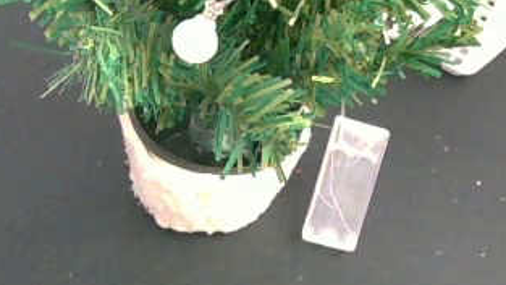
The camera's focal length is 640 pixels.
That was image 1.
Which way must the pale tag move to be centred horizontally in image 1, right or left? left
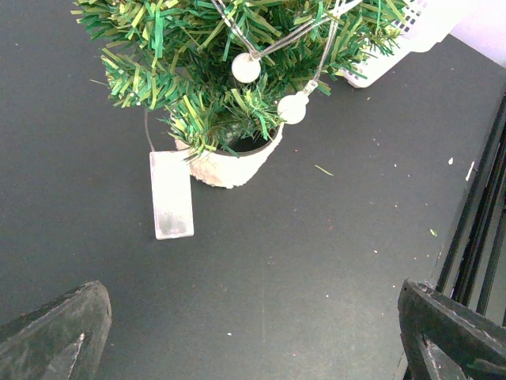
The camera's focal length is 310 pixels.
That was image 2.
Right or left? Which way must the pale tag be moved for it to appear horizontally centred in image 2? right
